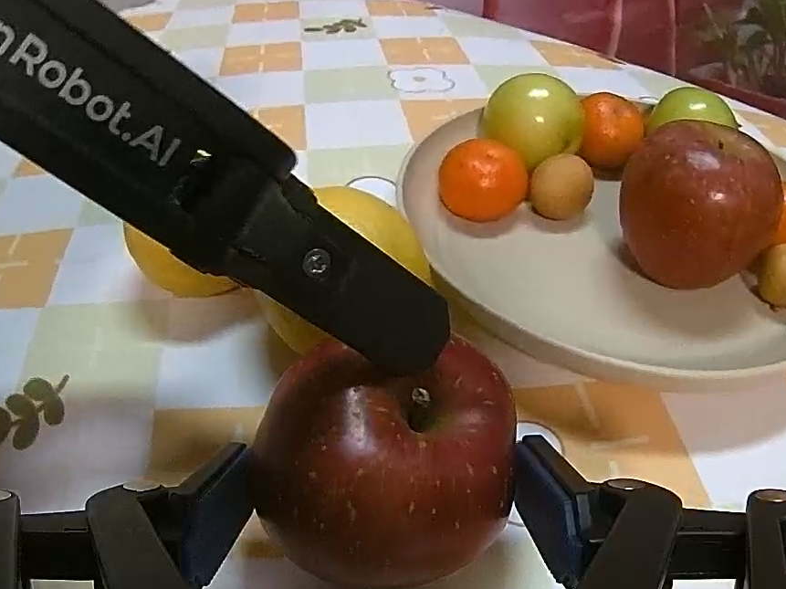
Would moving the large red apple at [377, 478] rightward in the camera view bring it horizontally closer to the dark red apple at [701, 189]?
yes
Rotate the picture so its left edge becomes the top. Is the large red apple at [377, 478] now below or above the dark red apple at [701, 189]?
above
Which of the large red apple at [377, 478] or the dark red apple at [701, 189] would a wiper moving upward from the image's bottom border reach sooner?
the large red apple
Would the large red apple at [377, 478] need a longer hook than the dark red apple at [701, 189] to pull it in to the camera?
no
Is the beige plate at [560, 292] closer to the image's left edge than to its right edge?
no
